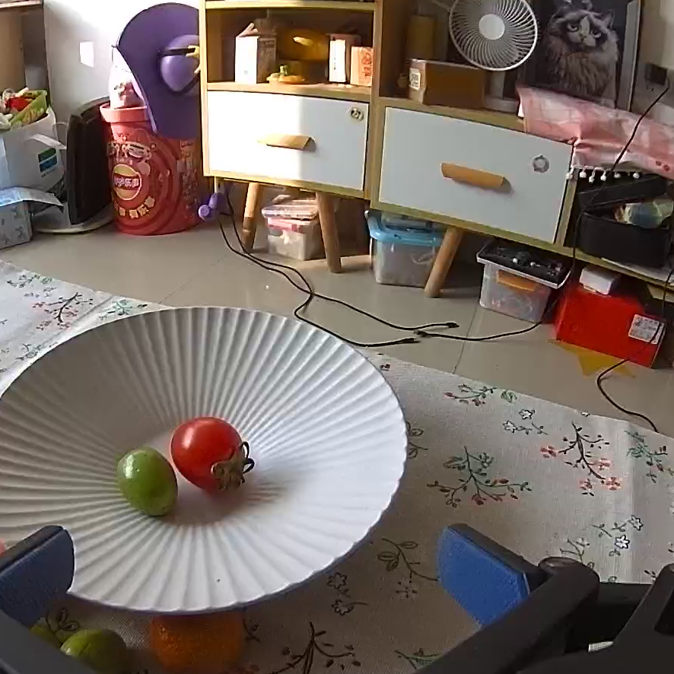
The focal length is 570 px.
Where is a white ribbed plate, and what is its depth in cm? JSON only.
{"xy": [321, 421], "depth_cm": 29.4}
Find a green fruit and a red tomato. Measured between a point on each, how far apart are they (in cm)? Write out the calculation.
Green fruit: at (144, 473), depth ~ 25.8 cm
Red tomato: at (207, 449), depth ~ 26.4 cm
Difference in the image plane ~ 3.1 cm
Depth difference = 26.4 - 25.8 = 0.6 cm
Distance = sqrt(difference in the image plane**2 + depth difference**2) = sqrt(3.1**2 + 0.6**2) = 3.2 cm
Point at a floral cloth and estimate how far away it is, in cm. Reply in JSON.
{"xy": [625, 500], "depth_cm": 26.4}
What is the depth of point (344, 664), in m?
0.208
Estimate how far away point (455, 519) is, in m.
0.269
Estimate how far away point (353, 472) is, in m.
0.257
